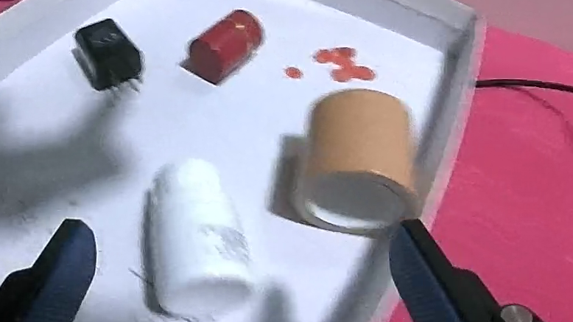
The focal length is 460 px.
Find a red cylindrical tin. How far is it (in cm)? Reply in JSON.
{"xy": [225, 45], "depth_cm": 25.7}
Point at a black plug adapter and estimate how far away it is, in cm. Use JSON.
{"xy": [108, 53], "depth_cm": 25.2}
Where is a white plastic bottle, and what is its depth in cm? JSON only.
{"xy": [198, 241], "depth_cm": 15.5}
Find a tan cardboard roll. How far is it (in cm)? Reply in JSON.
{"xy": [359, 159], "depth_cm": 17.1}
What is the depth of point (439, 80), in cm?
28.5
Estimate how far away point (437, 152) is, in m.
0.202
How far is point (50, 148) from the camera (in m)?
0.225
